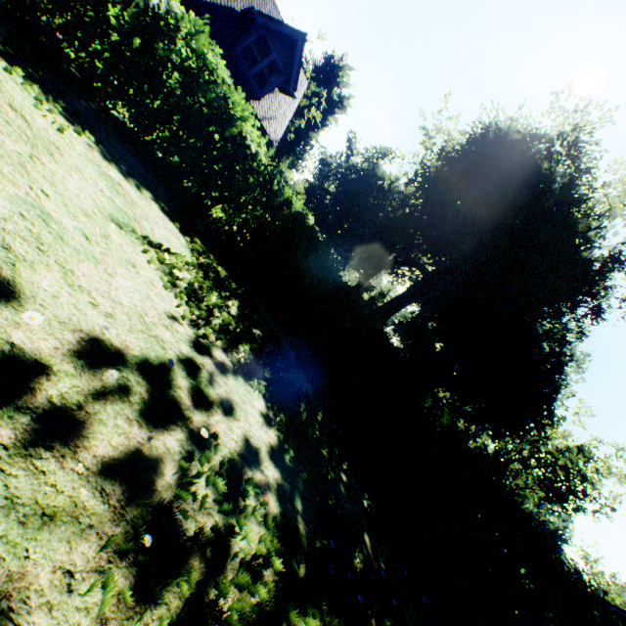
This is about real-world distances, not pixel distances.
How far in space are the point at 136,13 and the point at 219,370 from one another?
18.6 ft

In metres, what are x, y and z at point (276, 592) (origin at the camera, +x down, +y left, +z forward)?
(1.96, 0.26, 2.19)

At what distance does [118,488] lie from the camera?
5.54 feet

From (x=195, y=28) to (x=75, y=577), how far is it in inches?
289

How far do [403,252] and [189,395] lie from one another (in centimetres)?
3844

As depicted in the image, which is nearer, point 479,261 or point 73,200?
point 73,200

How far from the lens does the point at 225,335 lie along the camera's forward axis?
4.39 meters

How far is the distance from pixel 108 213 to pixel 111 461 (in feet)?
9.44

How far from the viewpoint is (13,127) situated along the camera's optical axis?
2.89 meters

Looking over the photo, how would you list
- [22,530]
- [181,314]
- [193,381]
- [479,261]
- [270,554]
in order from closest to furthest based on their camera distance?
[22,530]
[270,554]
[193,381]
[181,314]
[479,261]

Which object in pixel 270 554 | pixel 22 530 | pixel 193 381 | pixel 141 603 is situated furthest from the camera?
pixel 193 381

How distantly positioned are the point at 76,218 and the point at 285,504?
336 centimetres

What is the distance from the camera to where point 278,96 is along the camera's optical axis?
16.4 meters

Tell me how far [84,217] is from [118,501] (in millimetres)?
2648

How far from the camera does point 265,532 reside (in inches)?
96.1

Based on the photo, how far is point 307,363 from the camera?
27.2ft

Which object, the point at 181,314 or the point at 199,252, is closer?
the point at 181,314

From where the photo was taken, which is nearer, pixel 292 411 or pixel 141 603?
pixel 141 603

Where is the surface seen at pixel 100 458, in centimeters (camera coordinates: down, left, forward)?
(79, 116, 171)

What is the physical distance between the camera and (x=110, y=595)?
1.30 metres

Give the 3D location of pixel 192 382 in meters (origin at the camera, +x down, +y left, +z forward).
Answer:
(0.65, 1.13, 2.93)

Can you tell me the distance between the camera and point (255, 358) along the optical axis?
188 inches

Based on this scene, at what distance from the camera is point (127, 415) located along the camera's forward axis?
6.69ft
